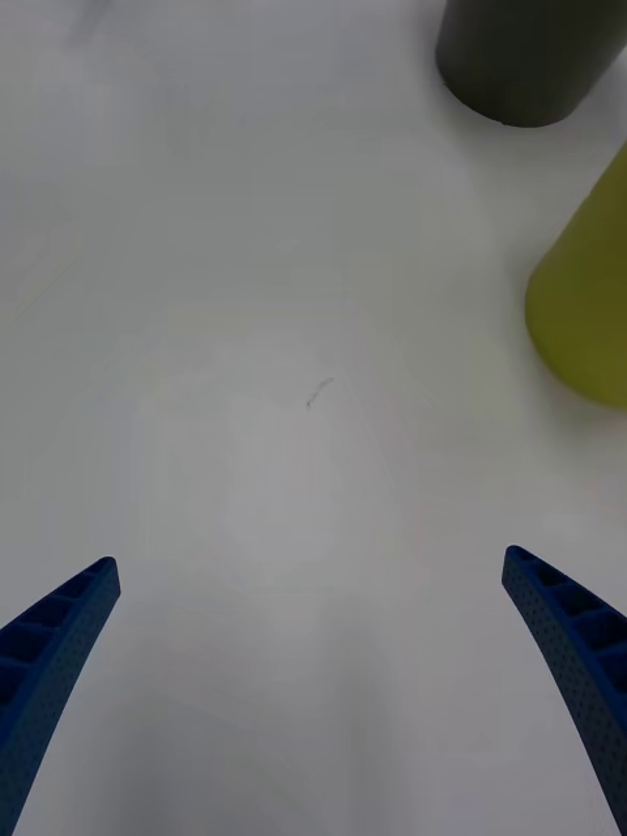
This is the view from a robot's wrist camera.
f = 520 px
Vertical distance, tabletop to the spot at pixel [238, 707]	0 millimetres
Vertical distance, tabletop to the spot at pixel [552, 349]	19 millimetres
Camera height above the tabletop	339 millimetres
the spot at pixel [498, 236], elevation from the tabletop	0 millimetres
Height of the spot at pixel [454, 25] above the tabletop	48 millimetres
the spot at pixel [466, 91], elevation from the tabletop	15 millimetres
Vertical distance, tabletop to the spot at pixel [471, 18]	67 millimetres
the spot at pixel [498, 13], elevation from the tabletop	85 millimetres
